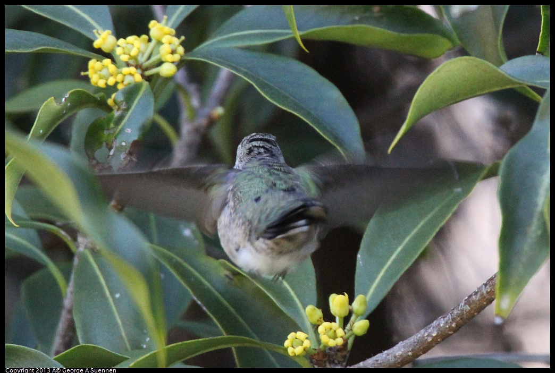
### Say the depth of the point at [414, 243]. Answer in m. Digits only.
0.275

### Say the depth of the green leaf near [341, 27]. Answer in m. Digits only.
0.280

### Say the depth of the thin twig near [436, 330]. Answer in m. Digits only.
0.230

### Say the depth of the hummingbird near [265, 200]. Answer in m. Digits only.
0.261

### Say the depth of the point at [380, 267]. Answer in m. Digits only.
0.275

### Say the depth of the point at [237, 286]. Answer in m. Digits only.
0.283

